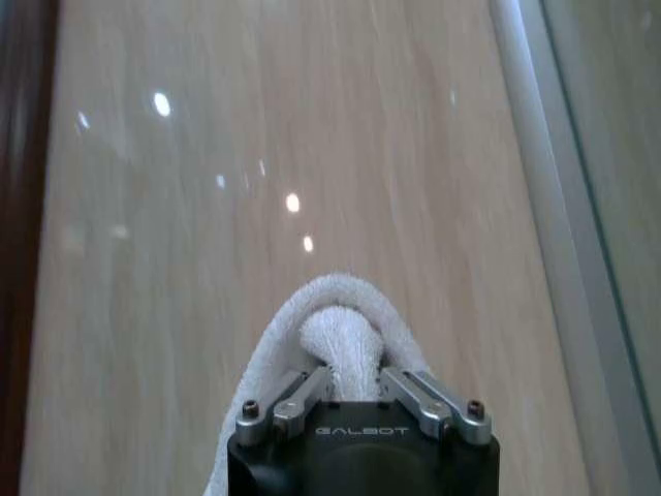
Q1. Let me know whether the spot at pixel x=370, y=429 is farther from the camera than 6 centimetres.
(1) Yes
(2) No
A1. 1

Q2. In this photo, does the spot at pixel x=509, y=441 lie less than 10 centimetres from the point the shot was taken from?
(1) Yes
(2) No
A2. 2

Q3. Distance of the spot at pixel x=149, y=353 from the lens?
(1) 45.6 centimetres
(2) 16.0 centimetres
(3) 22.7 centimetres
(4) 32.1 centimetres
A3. 4

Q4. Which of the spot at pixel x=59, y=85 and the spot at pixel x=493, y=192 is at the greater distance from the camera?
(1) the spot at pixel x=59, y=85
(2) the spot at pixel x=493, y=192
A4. 1

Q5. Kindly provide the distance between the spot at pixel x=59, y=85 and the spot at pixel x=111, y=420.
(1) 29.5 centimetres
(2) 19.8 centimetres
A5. 1

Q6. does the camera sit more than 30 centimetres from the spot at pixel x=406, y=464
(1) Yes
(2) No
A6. 2

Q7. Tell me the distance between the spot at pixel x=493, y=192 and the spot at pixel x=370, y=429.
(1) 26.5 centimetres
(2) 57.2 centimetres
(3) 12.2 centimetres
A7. 1

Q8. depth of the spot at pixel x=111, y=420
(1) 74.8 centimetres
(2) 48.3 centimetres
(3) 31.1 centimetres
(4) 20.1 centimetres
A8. 3

